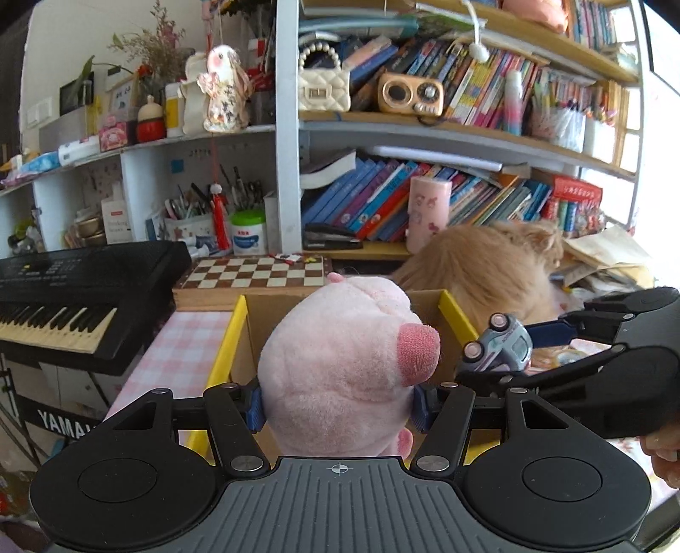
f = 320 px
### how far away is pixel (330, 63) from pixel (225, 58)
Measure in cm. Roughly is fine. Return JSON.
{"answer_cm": 20}

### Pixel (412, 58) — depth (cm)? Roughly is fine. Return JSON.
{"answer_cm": 52}

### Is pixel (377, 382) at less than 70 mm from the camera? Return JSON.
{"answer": false}

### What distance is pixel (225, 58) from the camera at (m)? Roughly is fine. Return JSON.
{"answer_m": 0.44}

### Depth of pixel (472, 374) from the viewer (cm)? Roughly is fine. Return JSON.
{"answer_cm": 17}

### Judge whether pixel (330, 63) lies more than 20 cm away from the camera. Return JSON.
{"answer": true}

